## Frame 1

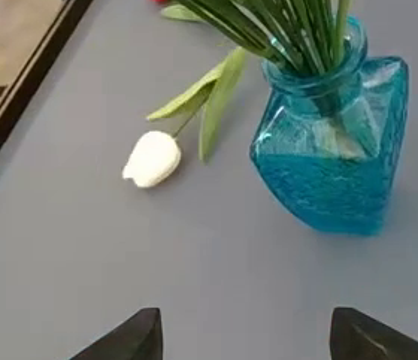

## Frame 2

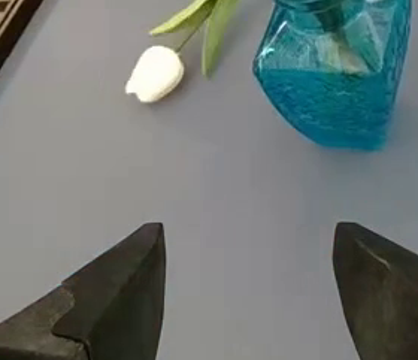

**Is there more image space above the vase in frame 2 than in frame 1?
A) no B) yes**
A

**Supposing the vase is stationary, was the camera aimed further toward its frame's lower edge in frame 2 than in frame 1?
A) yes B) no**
A

